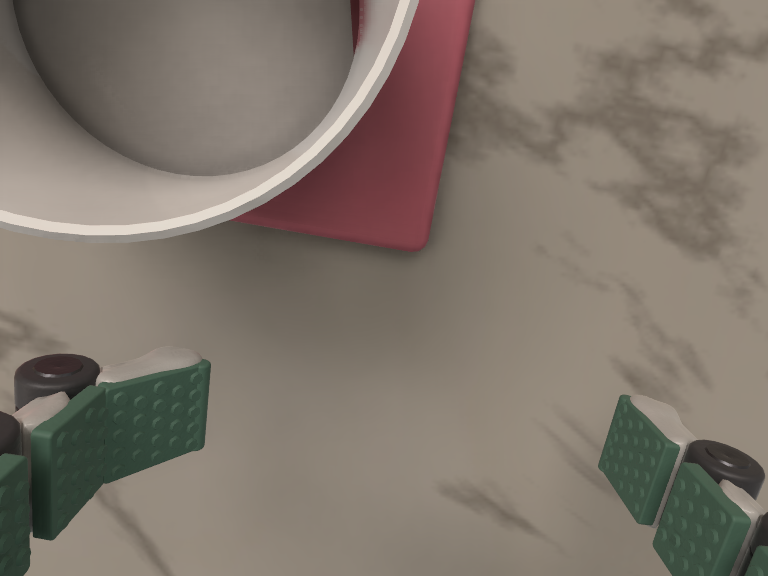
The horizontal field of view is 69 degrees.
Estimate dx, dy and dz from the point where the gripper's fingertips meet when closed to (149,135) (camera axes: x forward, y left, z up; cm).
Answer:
(2.9, 7.6, 7.7)

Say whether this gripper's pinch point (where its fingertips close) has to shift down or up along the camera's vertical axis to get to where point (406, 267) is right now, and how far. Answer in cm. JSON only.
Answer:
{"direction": "up", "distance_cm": 3.7}

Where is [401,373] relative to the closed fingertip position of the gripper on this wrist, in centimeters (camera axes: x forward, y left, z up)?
(6.5, -0.4, -0.3)

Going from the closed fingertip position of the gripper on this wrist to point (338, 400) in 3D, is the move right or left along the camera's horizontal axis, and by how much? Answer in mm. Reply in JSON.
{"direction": "left", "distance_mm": 20}

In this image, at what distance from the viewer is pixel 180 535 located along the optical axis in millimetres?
235

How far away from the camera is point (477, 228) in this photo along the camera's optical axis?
19.6cm

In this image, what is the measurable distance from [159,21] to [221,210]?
10.4 centimetres

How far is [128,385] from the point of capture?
112 mm

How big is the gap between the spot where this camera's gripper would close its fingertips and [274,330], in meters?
0.077

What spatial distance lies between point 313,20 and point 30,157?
91mm

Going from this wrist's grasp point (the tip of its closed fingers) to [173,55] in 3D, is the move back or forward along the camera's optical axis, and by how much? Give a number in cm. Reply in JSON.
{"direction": "forward", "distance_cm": 2.4}

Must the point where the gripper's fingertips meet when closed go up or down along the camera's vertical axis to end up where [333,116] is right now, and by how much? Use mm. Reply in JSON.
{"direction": "up", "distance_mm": 66}

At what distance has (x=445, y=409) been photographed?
216 mm

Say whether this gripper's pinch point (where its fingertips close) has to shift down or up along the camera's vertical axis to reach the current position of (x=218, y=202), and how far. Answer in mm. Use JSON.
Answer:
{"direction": "up", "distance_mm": 45}

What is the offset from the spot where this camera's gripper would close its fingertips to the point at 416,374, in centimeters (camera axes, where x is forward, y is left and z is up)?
(6.5, -0.9, -0.3)

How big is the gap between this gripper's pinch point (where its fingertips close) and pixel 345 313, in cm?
6.5

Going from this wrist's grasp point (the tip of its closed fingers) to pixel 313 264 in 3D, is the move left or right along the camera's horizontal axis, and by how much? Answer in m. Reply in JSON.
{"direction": "left", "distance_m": 0.028}

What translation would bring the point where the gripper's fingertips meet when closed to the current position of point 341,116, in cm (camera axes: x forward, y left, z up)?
(-5.1, 1.0, 5.9)

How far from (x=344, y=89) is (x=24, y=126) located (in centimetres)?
8.3

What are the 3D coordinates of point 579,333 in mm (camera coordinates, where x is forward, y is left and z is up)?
(206, -72, -17)
